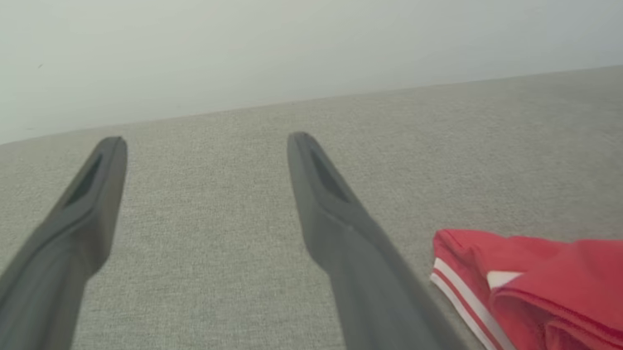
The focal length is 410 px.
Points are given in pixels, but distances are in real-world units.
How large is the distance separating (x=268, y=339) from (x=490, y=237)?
0.456 ft

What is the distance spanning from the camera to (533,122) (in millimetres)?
411

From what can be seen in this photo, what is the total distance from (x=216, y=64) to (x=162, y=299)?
46.1 cm

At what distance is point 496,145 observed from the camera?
0.38 m

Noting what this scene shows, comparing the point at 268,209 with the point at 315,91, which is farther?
the point at 315,91

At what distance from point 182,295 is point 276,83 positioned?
469 millimetres

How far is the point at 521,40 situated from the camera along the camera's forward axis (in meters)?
0.69

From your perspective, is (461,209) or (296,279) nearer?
(296,279)

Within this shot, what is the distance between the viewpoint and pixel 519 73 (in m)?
0.72

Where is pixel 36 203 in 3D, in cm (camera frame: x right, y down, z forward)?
(-25.0, 2.9, 33.6)

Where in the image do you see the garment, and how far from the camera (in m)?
(619, 320), 0.184 m

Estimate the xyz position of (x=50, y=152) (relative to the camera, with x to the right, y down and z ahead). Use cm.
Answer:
(-29.8, -2.2, 42.1)

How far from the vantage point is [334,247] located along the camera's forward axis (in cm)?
8.3

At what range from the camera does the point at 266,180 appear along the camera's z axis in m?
0.35

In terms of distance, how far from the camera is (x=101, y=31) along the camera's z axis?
57.0 cm

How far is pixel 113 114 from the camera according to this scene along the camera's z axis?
651 millimetres

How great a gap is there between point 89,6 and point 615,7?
2.700ft

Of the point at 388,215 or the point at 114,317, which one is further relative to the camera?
the point at 388,215
